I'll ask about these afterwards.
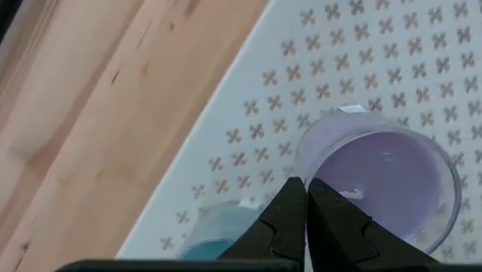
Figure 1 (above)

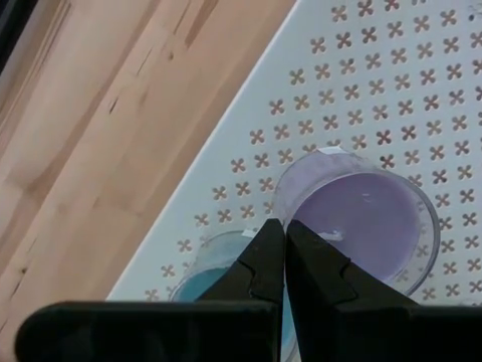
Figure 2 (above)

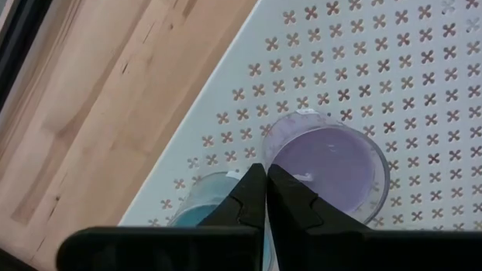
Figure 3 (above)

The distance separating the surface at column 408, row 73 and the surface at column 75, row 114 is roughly 0.339 m.
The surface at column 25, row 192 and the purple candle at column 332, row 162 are 0.397 m apart.
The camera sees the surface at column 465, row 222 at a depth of 0.147 m.
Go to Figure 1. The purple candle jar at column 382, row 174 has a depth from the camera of 0.115 m.
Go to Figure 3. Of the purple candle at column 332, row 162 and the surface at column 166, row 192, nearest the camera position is the purple candle at column 332, row 162.
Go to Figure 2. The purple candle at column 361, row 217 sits 0.118 m from the camera.
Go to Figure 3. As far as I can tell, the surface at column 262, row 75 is 0.137 m from the camera.
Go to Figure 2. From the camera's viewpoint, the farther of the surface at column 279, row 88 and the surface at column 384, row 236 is the surface at column 279, row 88.
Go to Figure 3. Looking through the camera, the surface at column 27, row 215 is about 0.335 m away.
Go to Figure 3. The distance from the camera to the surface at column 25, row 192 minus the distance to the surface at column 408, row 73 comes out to 0.195 m.
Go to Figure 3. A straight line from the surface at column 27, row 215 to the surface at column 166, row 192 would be 0.313 m long.
